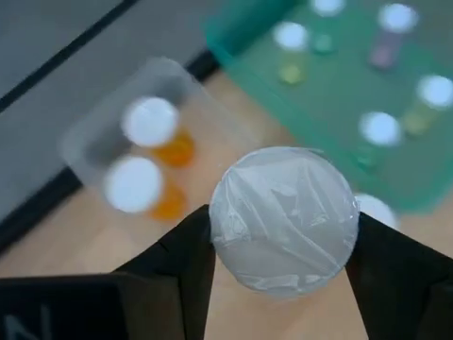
Operator: how long is the thing, the orange bottle at pixel (152, 127)
A. 16.4 centimetres B. 7.5 centimetres C. 35.9 centimetres
Robot: B.
Operator: To pick up the orange bottle at pixel (152, 127), how wide is it across?
A. 4.1 centimetres B. 5.8 centimetres
Robot: A.
Operator: i need the depth for the orange bottle at pixel (152, 127)
A. 44.7 centimetres B. 14.2 centimetres C. 25.2 centimetres
Robot: C.
Operator: Estimate the camera's range to the white cap at pixel (133, 188).
A. 23.6 centimetres B. 3.6 centimetres C. 6.7 centimetres D. 12.6 centimetres
Robot: A.
